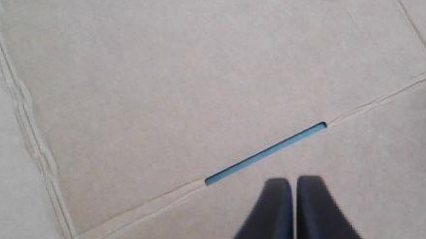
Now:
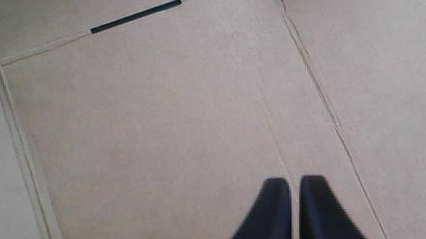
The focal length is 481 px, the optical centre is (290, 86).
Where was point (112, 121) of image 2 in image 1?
out of view
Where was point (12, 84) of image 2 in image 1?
out of view
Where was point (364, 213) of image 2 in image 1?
out of view
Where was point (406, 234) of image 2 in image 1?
out of view
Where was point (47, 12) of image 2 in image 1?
out of view
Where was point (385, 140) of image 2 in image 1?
out of view
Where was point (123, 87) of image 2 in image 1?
out of view
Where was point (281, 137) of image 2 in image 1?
out of view
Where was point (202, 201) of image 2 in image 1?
out of view
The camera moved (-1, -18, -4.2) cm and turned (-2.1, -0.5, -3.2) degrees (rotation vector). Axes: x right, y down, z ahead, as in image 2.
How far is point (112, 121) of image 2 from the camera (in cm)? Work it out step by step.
Match in image 1: out of view, so can't triangulate
Depth ≈ 30.5 cm
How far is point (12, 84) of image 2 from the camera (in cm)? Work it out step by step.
Match in image 1: out of view, so can't triangulate
Depth ≈ 30.5 cm
